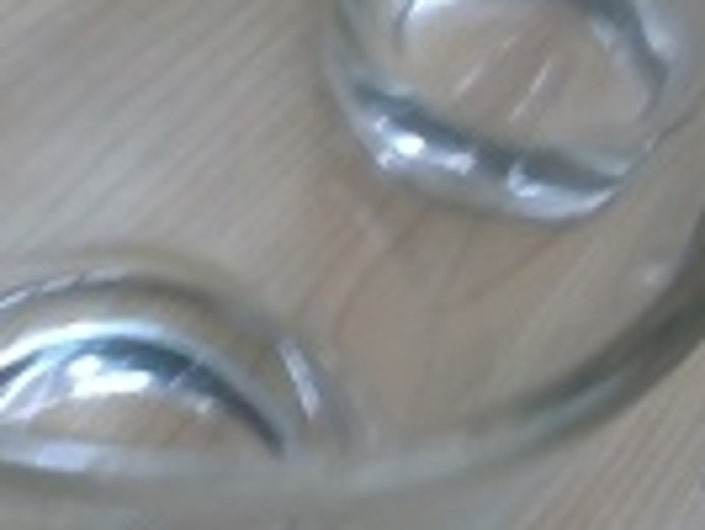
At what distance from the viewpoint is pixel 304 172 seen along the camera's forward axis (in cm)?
16.8

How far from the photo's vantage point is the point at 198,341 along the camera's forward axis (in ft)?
0.495

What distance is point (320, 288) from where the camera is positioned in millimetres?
159

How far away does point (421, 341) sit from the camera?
0.508 ft

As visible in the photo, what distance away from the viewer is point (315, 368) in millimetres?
152

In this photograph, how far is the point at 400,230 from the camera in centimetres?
16.6

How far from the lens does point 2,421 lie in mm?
139

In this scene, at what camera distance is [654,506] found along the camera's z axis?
157 millimetres

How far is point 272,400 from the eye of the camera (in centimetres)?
14.9
